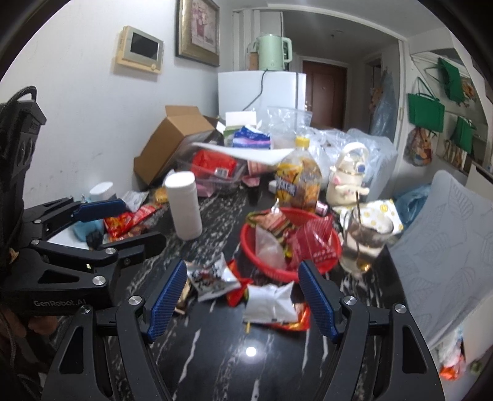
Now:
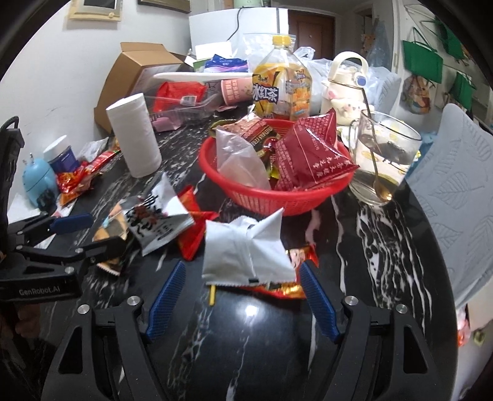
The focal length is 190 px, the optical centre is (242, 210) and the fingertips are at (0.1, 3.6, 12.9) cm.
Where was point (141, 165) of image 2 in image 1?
[188, 232]
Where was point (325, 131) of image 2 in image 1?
[323, 232]
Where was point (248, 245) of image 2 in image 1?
[274, 302]
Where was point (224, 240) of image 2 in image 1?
[261, 298]
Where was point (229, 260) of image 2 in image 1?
[262, 309]
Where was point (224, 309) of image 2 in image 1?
[255, 336]
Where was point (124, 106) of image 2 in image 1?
[182, 188]
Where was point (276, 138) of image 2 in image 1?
[291, 228]
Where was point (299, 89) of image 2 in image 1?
[311, 186]
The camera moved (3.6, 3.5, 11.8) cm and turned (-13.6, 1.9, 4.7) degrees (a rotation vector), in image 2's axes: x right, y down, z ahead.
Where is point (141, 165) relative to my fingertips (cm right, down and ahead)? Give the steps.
Match in image 1: (188, 232)
Lens distortion: too large to triangulate
Estimated depth ~ 27.1 cm
Right of the camera ~ -16.4 cm
Down from the camera ~ -7.3 cm
From the fingertips = (right, down, depth) - fingertips = (-16.4, -7.3, 27.1) - (0.1, 3.6, 12.9) = (-16.5, -10.9, 14.2) cm
Between the fingers? no
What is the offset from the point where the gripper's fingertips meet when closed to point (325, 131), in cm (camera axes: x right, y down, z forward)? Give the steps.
Match in image 1: (323, 232)
Lens distortion: too large to triangulate
Estimated depth ~ 17.0 cm
Right of the camera ~ 8.5 cm
Down from the camera ~ -8.1 cm
From the fingertips = (right, down, depth) - fingertips = (8.5, -8.1, 17.0) - (0.1, 3.6, 12.9) = (8.4, -11.7, 4.1) cm
Between the fingers? no
